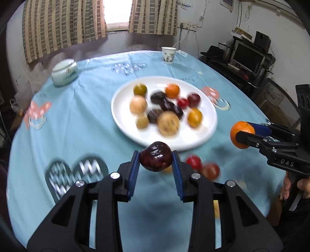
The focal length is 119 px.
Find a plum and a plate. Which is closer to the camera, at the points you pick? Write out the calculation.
Plum: pixel (156, 156), depth ≈ 10.0 cm
Plate: pixel (193, 144), depth ≈ 20.3 cm
Compare the depths: 10.0 < 20.3
Closer to the camera: plum
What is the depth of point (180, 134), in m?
0.252
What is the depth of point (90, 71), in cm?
44.9
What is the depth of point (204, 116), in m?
0.289
